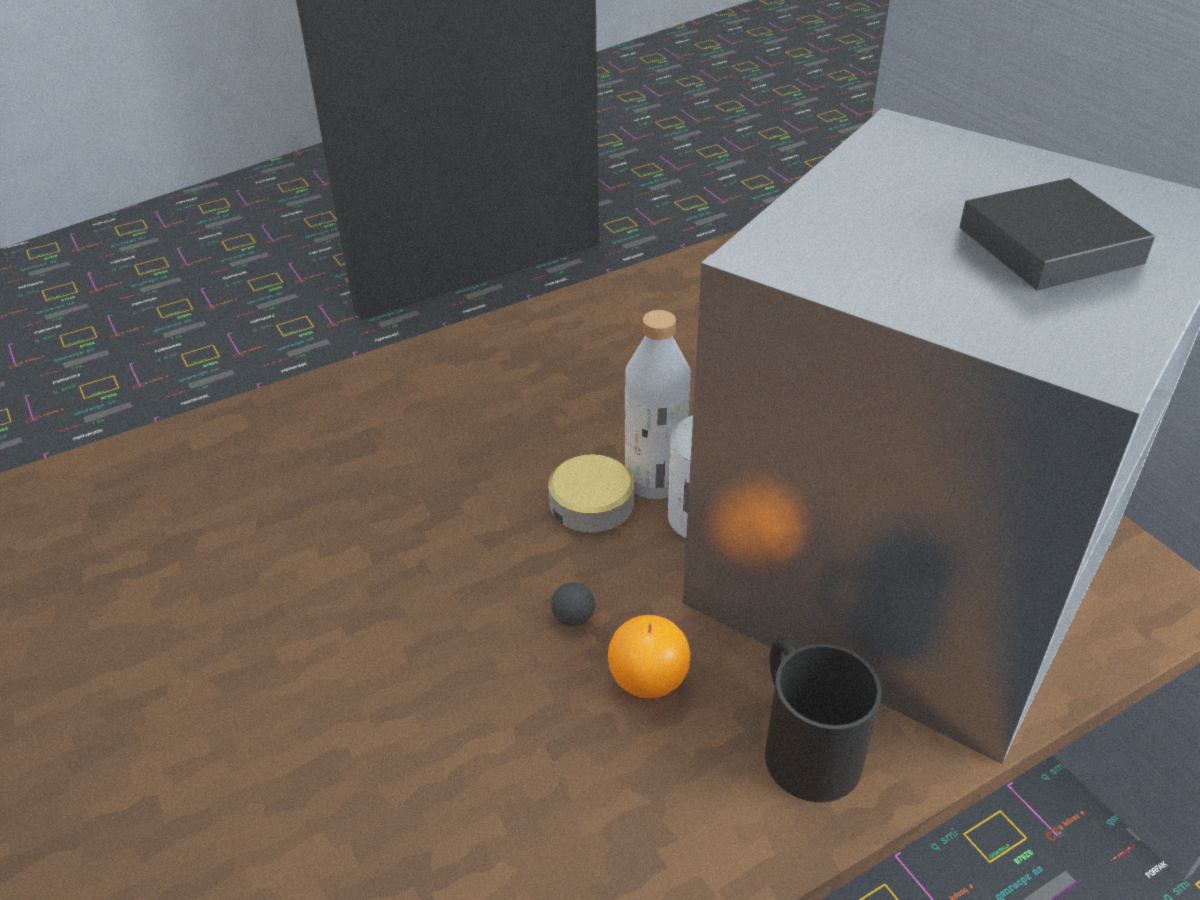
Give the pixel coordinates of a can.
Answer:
[591, 493]

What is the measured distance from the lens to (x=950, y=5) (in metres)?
1.376

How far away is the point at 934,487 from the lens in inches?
30.95

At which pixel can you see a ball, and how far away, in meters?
(572, 604), 0.991 meters

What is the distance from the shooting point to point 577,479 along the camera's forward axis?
3.652 feet

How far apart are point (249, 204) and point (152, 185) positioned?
272mm

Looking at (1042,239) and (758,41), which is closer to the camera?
(1042,239)

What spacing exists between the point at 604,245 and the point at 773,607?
198.6 centimetres

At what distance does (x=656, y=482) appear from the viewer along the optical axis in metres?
1.126

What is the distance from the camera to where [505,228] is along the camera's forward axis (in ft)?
8.717

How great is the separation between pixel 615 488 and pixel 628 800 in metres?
0.324

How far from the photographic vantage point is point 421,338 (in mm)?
1357

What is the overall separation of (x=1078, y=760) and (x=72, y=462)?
1420 millimetres

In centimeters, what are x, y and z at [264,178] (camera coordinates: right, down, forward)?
(-93.4, -75.6, 312.5)

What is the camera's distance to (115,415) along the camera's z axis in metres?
2.344

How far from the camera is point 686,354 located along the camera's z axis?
1327 millimetres

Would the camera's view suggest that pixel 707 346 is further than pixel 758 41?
No

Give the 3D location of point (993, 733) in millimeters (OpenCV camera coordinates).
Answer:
(312, 225, 890)

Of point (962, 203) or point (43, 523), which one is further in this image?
point (43, 523)
